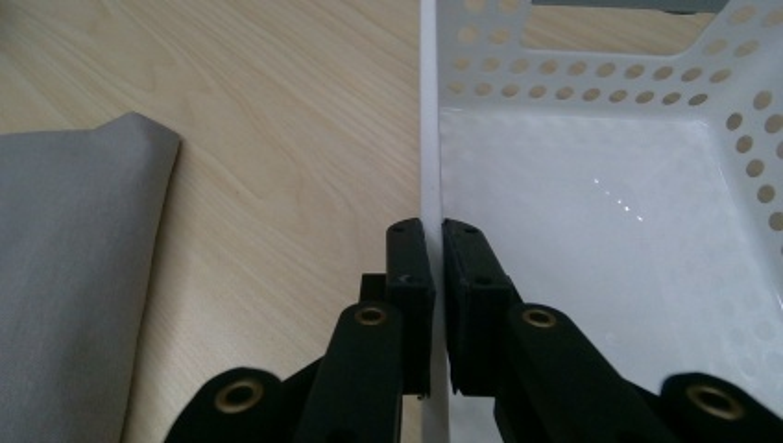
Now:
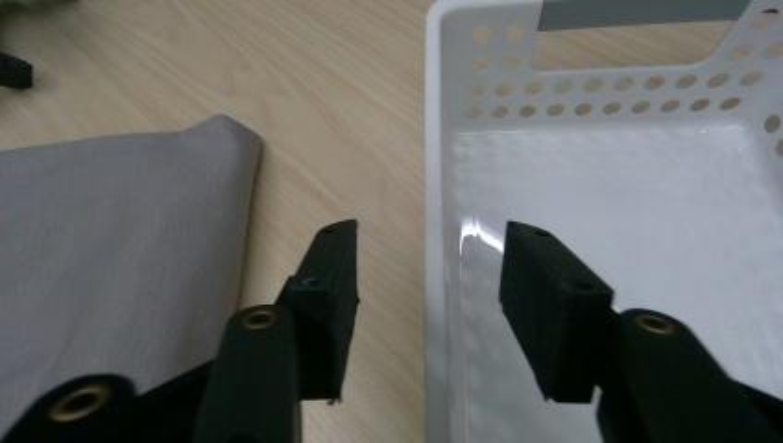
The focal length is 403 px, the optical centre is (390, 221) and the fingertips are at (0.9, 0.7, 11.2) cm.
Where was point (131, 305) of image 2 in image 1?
[17, 310]
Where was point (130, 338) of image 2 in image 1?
[13, 343]
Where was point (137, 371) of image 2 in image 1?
[19, 377]
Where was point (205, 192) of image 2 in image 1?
[109, 192]
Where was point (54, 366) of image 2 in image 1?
out of view
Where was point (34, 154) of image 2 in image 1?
out of view
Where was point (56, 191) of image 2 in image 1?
out of view
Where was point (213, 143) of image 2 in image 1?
[122, 141]
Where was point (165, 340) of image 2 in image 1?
[53, 344]
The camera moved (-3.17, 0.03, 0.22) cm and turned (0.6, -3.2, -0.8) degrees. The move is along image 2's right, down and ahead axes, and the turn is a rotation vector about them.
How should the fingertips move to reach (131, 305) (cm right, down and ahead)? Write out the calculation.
Same point in image 1: (17, 310)
Lens distortion: small
Without the rotation = (17, 310) rotated by (-0.6, 3.2, 0.8) degrees = (55, 305)
Shift in x = 55 - 131 = -76 px
Pixels from centre = 55 - 390 = -335 px
Depth = (focal length · move right - pixels from centre · move ahead) / shift = (403 · (-3.17) - (-335) · 0.22) / (-76) = (-1277.51 - (-73.7)) / (-76) = -1203.81 / (-76) = 15.8 cm
Right of the camera ≈ -10.3 cm
Down from the camera ≈ 3.4 cm
From the fingertips = (right, down, depth) - fingertips = (-10.3, 3.4, 15.8) - (0.9, 0.7, 11.2) = (-11.2, 2.7, 4.6) cm
Between the fingers? no
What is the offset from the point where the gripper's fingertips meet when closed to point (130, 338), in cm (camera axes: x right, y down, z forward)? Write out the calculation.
Same point in image 1: (13, 343)
Lens distortion: small
Without the rotation = (13, 343) rotated by (-0.6, 3.2, 0.8) degrees = (51, 337)
Shift in x = 51 - 130 = -79 px
Pixels from centre = 51 - 390 = -339 px
Depth = (focal length · move right - pixels from centre · move ahead) / shift = (403 · (-3.17) - (-339) · 0.22) / (-79) = (-1277.51 - (-74.58)) / (-79) = -1202.93 / (-79) = 15.2 cm
Right of the camera = (x - centre x) · depth / focal length = (130 - 390) · 15.2 / 403 = -9.8 cm
Down from the camera = (y - centre y) · depth / focal length = (338 - 221) · 15.2 / 403 = 4.4 cm
From the fingertips = (right, down, depth) - fingertips = (-9.8, 4.4, 15.2) - (0.9, 0.7, 11.2) = (-10.7, 3.7, 4.0) cm
Between the fingers? no
